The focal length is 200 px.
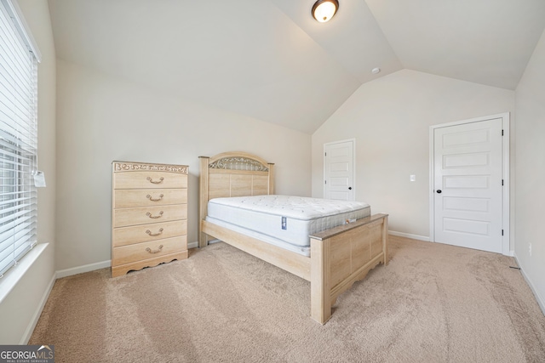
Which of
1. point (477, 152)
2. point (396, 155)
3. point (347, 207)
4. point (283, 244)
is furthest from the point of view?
point (396, 155)

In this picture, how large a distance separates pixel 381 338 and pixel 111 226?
2582mm

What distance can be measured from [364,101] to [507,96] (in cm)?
192

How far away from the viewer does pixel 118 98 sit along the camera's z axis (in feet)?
7.82

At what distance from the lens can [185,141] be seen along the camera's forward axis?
2916mm

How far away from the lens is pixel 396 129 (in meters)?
3.70

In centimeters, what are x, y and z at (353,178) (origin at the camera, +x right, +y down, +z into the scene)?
(170, -5, 423)

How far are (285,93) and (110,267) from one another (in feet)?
11.3

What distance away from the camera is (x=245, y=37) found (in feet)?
7.86

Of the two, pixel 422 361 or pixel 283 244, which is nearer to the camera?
pixel 422 361

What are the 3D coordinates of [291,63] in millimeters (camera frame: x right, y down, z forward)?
(279, -1725, 2959)

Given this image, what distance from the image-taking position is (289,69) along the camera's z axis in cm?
304

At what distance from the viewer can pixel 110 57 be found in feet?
7.14

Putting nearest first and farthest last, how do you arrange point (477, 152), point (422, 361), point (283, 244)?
point (422, 361)
point (283, 244)
point (477, 152)

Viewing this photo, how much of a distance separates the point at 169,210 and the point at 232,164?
4.39 ft

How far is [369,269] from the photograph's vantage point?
204 centimetres

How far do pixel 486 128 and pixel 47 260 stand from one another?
5266 mm

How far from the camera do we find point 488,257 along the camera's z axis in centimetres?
264

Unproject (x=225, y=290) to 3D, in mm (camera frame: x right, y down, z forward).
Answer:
(-424, 978, 1821)

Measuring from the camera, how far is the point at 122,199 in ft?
6.77

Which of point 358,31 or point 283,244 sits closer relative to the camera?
point 283,244

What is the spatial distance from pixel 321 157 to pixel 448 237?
270 centimetres

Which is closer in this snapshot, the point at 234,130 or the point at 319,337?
the point at 319,337
